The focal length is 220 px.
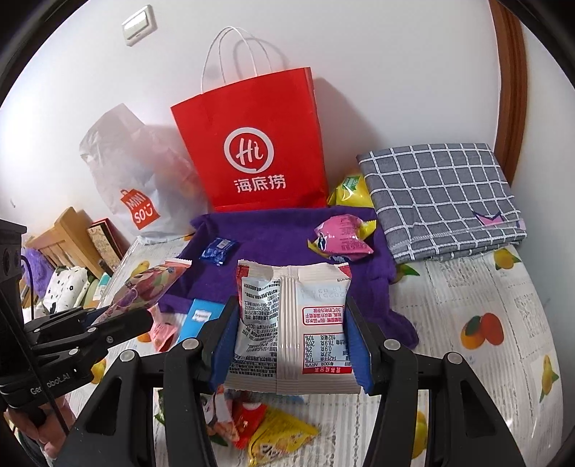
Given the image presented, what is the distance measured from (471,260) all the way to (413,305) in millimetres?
150

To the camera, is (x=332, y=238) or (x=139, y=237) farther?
(x=139, y=237)

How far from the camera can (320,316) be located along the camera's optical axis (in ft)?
0.332

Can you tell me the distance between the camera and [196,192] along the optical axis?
430 mm

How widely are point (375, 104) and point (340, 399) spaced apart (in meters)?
0.480

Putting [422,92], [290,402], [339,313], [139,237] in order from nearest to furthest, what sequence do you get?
[339,313]
[290,402]
[422,92]
[139,237]

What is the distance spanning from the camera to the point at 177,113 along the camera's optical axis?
29.6 centimetres

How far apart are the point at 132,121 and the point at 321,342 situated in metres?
0.461

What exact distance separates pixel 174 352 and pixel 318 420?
201 mm

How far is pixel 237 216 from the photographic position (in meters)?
0.422

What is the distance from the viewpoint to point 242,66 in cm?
33.2

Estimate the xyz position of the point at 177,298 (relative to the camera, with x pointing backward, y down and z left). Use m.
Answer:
(-0.291, 0.094, 0.163)

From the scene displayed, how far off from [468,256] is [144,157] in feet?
1.938

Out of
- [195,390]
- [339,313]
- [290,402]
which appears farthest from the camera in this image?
[290,402]

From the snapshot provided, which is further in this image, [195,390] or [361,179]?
[361,179]

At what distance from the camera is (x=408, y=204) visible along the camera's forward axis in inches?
13.02

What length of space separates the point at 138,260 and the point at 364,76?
0.617 metres

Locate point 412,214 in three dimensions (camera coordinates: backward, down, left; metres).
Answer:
(-0.318, -0.033, -0.201)

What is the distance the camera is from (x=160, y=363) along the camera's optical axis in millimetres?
65

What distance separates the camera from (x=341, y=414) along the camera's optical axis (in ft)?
0.568

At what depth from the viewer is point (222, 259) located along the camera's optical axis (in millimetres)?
367

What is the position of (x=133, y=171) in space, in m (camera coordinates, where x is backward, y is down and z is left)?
(-0.325, -0.117, 0.281)
